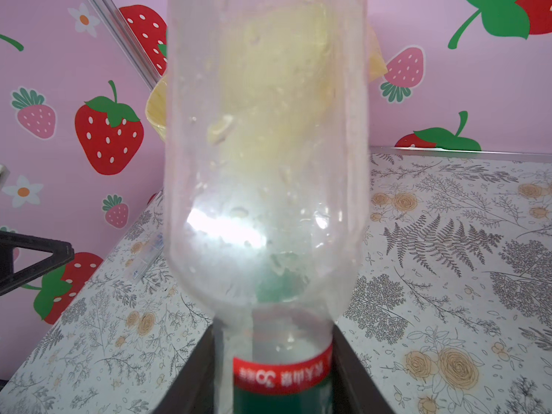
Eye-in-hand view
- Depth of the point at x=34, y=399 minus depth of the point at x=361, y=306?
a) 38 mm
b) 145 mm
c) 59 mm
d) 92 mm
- d
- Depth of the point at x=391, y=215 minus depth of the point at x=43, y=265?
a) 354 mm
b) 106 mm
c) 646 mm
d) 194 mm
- d
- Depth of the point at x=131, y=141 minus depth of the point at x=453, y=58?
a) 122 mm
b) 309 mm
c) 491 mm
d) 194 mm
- b
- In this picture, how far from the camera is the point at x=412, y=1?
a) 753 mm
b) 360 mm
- b
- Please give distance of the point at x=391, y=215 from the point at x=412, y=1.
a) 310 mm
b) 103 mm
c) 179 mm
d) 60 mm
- a
